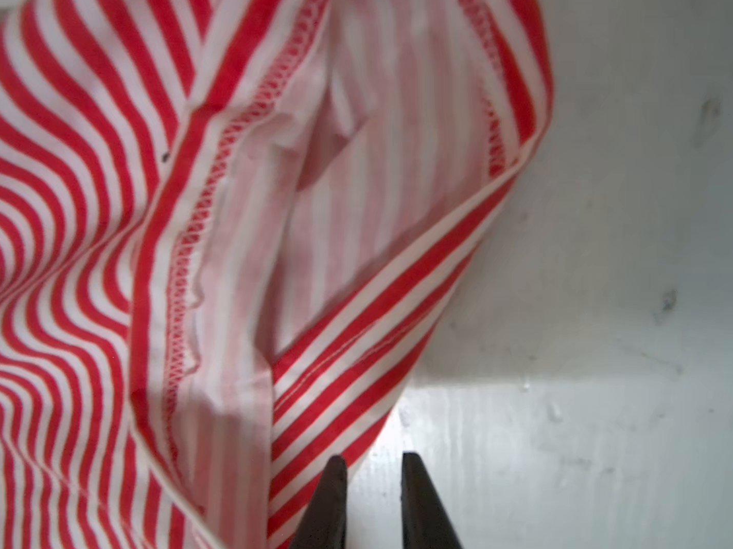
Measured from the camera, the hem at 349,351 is 0.11 m away.
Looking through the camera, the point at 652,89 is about 0.08 m away.
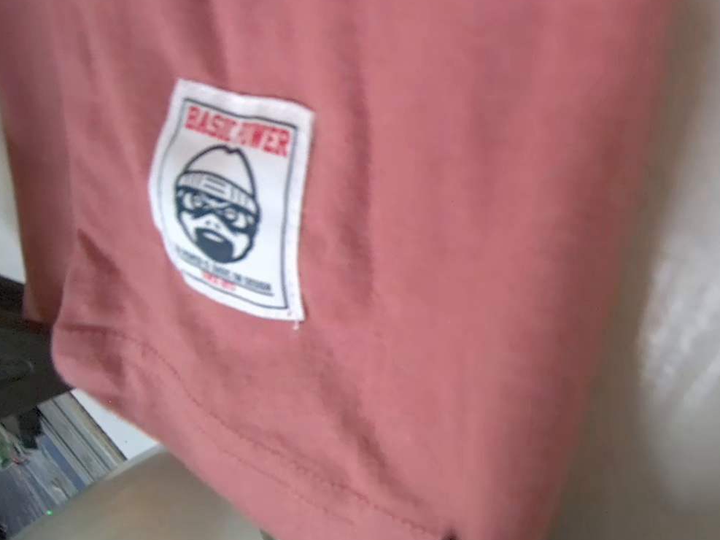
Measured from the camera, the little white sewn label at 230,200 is 0.10 m away.
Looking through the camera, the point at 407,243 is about 0.08 m away.
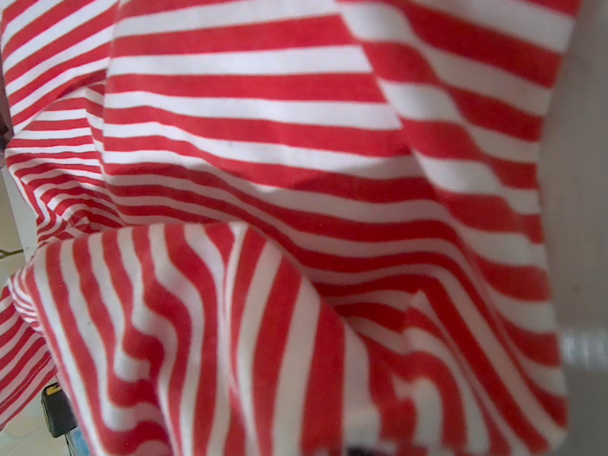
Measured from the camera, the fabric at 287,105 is 0.08 m away.
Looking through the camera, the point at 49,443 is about 0.76 m away.
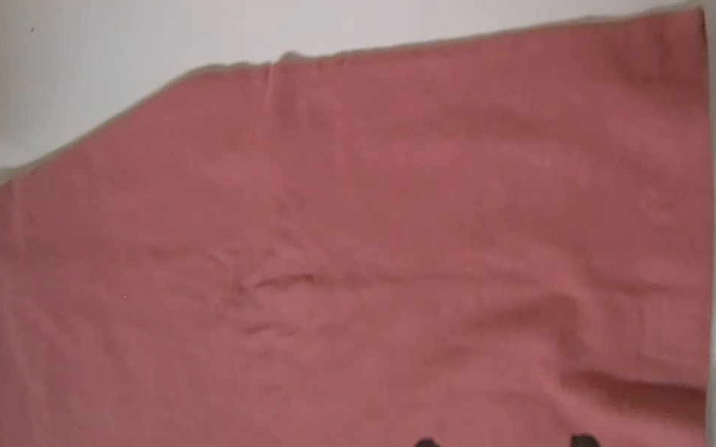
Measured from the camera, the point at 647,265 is 0.17 m away.
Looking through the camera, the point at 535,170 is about 0.19 m away.
